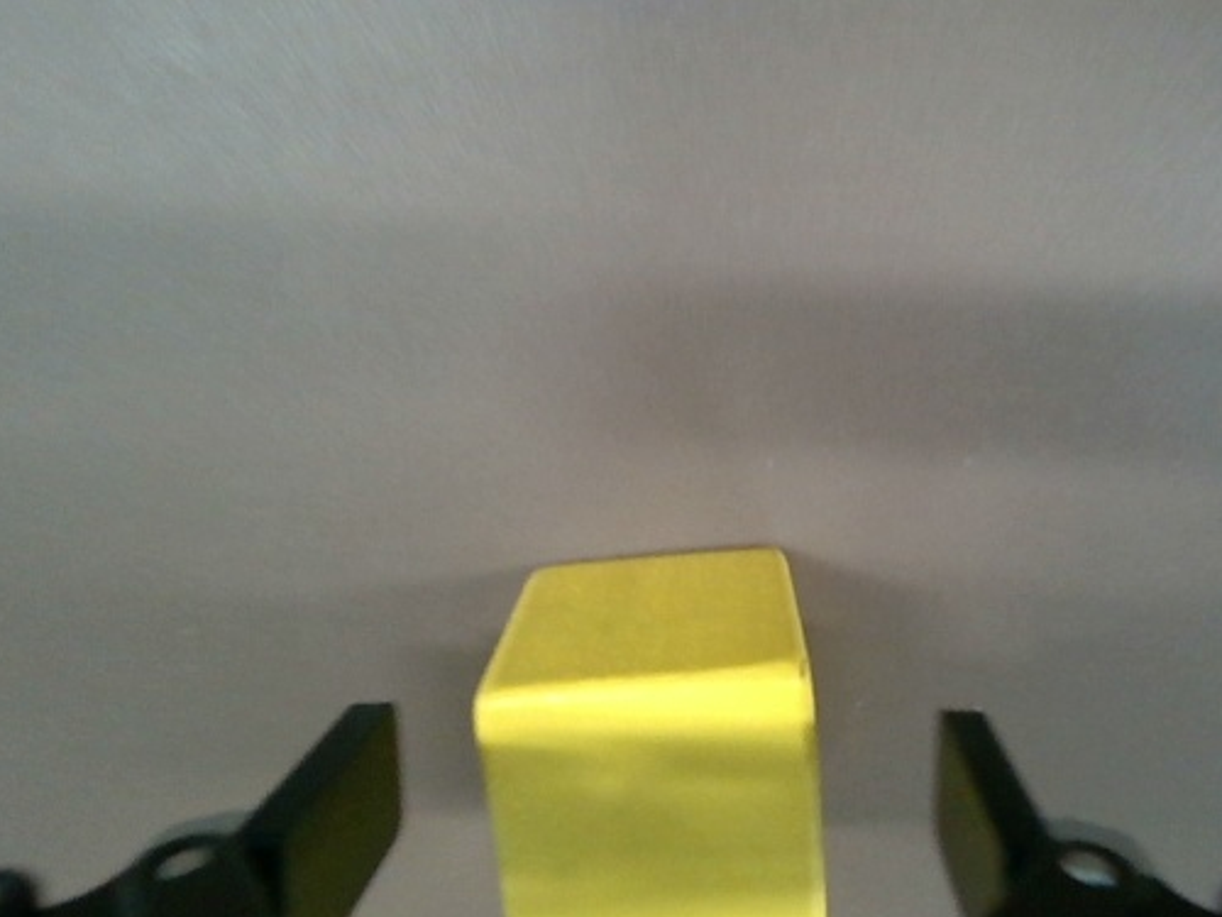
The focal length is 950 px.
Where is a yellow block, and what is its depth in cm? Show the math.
Position in the image: (643, 707)
Edges: (486, 776), (815, 744)
Size in pixels = sqrt((815 - 486)^2 + (776 - 744)^2) = 331 px
Real size: about 4.8 cm
Distance = focal length * real size / size in pixels = 950 * 4.8 / 331 = 13.8 cm
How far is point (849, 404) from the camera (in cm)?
17.9
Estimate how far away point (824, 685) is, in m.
0.19
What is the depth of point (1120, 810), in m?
0.20
